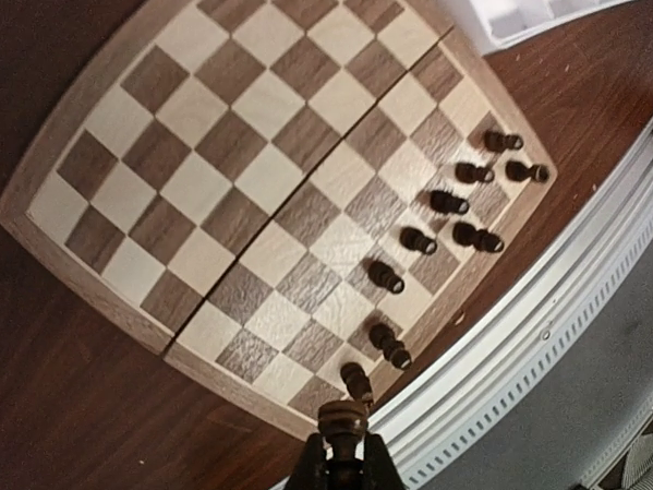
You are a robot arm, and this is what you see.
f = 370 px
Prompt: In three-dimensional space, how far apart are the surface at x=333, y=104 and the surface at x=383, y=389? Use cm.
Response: Around 19.6 centimeters

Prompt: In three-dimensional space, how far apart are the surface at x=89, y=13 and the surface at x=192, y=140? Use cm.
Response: Around 12.5 centimeters

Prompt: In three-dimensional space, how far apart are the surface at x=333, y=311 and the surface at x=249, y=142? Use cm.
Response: Around 11.3 centimeters

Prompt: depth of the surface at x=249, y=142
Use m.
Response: Around 0.194 meters

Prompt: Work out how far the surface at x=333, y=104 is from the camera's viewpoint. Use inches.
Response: Around 7.9 inches

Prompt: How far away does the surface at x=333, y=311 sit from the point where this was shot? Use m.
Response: Around 0.227 meters

